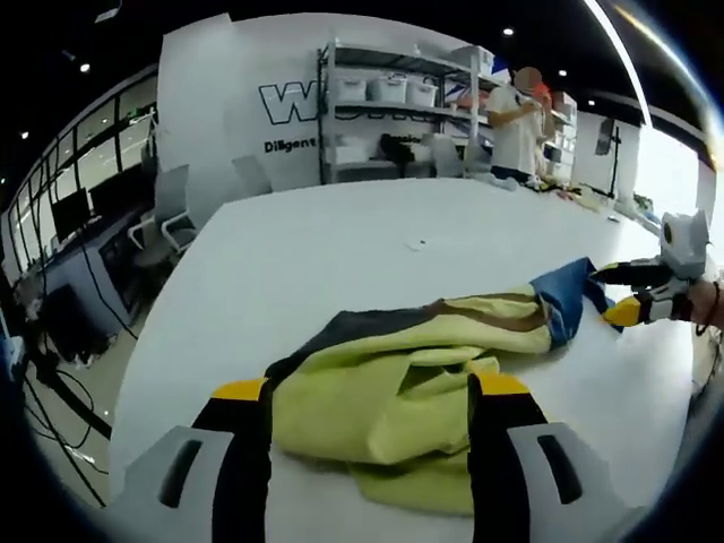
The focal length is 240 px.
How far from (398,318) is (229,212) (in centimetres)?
68.6

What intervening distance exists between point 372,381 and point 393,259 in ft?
0.837

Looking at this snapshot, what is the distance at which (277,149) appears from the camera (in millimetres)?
2097

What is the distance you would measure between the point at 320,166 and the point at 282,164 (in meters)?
0.410

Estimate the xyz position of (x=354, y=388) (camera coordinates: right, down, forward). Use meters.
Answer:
(-0.008, 0.077, 0.143)

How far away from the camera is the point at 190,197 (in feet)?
5.876

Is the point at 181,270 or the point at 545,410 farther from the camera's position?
the point at 181,270

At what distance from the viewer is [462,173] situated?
2.016 meters

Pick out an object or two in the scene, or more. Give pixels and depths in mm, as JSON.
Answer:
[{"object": "white table", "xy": [317, 260], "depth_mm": 381}, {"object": "standing person", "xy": [518, 125], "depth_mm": 1102}, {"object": "crumpled garment", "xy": [407, 384], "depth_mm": 151}]

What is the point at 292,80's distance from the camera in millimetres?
1769

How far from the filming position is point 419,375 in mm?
157

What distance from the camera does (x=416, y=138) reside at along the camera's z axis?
8.405 feet

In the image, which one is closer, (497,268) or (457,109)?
(497,268)

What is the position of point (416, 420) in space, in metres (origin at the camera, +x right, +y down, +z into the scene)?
(0.031, 0.093, 0.127)

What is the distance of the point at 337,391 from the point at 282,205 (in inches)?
25.25

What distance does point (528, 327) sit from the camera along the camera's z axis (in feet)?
0.619

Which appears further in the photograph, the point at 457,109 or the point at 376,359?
the point at 457,109

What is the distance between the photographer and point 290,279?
0.333m
